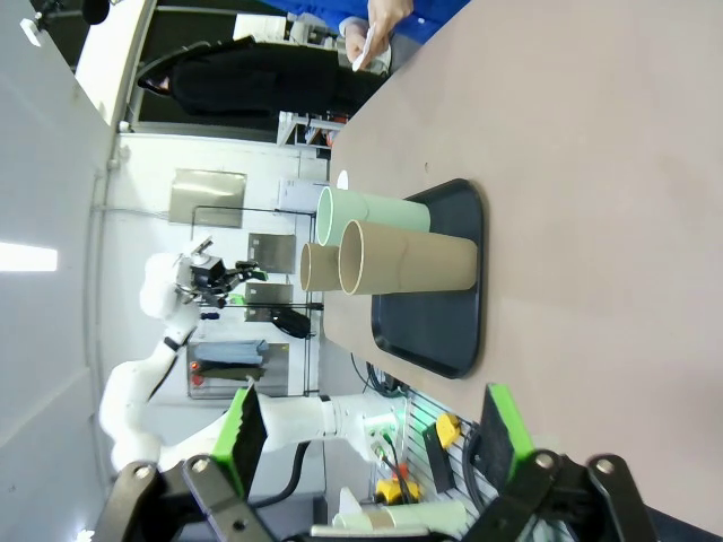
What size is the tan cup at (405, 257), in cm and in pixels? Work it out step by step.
Actual size ≈ 16.8 cm
Edges: (339, 257), (477, 257)
Size in the image = 477 - 339 = 138 px
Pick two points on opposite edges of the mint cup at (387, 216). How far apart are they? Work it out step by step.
Actual size ≈ 17.1 cm
Edges: (316, 216), (429, 216)
Size in the image = 429 - 316 = 113 px
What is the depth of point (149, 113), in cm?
374.5
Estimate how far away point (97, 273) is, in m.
3.57
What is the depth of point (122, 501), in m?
0.08
